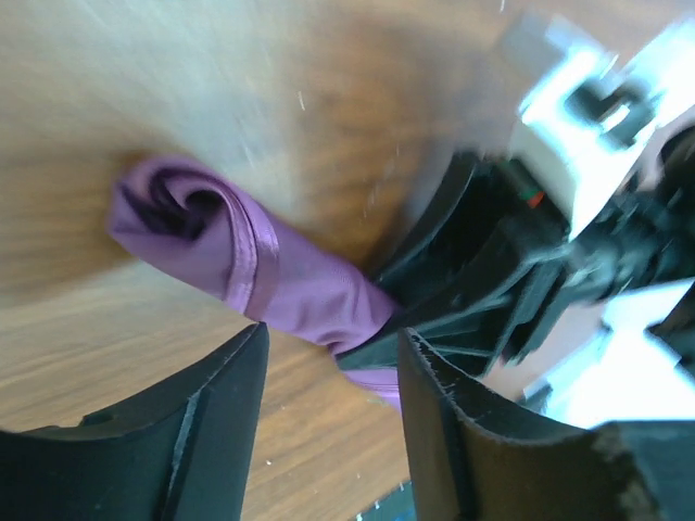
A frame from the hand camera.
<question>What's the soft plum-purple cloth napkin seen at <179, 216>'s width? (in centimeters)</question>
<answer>Approximately 3.9 cm.</answer>
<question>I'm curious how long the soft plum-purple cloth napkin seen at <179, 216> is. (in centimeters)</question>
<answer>About 13.1 cm.</answer>
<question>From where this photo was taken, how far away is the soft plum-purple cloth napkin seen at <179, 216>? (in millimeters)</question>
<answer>Roughly 156 mm from the viewpoint.</answer>
